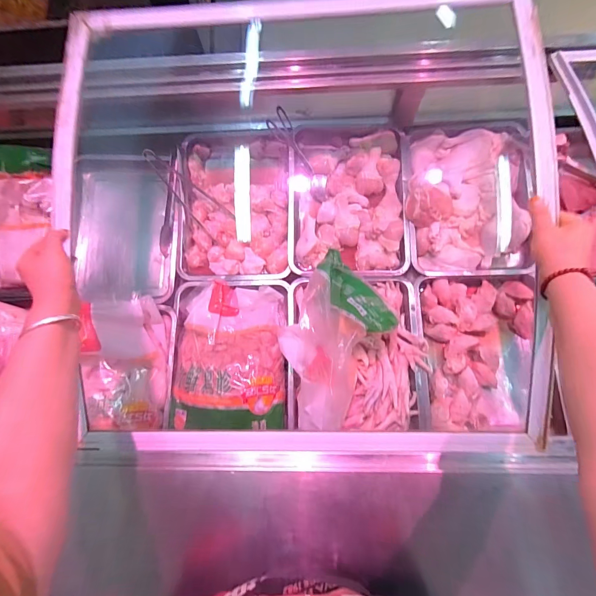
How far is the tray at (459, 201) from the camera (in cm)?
81.0
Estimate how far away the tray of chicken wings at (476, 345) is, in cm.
76.2
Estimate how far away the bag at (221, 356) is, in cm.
74.9
